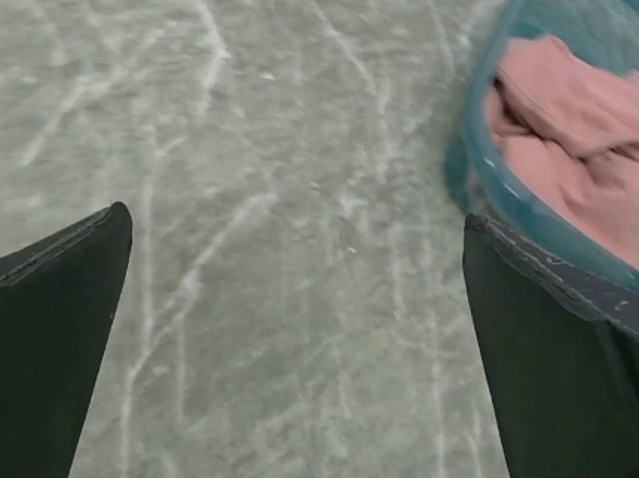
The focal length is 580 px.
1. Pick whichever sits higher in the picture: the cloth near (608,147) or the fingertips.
the cloth near (608,147)
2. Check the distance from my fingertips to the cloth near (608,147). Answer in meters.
approximately 0.409 m
